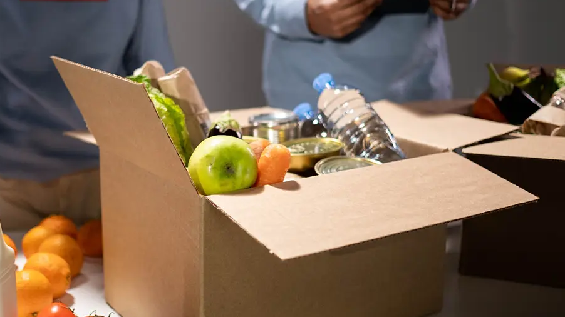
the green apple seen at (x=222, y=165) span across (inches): 3.5
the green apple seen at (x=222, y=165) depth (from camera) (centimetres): 133.1
